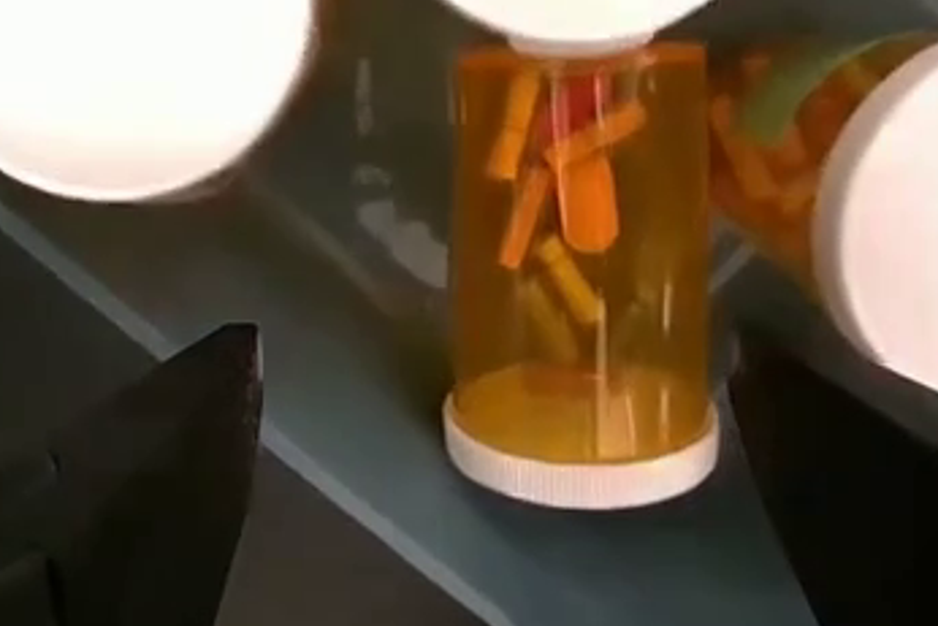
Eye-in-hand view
[INFO] fingertip plane to the amber bottle at 578,250: 2.9 cm
[INFO] wrist-cam vertical offset from the gripper axis to the amber bottle at 578,250: 0.3 cm up
[INFO] the amber bottle at 578,250 horizontal offset from tool tip: 1.2 cm to the right
